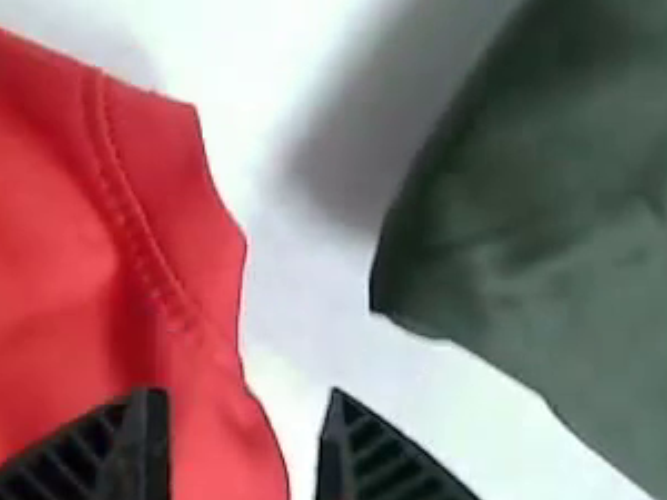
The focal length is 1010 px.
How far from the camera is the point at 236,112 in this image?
21.4cm

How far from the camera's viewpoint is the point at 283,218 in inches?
8.60

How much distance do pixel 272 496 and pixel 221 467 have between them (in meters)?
0.01

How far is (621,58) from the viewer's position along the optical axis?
0.19m

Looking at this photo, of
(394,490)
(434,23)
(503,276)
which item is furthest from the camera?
(434,23)

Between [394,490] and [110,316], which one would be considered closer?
[394,490]

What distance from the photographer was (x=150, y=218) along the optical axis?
0.634ft

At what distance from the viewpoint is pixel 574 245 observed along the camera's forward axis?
184 millimetres

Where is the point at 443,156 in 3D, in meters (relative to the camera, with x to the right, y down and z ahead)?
(0.020, -0.017, 0.188)

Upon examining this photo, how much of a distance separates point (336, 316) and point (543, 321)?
0.174 ft

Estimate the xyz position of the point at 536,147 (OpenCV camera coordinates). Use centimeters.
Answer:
(3.5, -1.8, 18.5)

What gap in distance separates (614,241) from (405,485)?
87mm

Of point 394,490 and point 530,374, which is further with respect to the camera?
point 530,374

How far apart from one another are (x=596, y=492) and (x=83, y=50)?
15.1 cm

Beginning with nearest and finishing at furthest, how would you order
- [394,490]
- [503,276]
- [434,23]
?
[394,490]
[503,276]
[434,23]

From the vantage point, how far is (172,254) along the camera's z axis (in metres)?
0.20

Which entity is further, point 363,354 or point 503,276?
point 363,354

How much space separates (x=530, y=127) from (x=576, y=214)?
17mm

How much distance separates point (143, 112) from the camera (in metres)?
0.19

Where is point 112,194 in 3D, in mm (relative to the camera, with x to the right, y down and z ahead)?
(-43, -11, 192)

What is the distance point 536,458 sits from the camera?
23.7 centimetres

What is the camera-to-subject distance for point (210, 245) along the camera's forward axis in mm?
198

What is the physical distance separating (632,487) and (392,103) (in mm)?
104
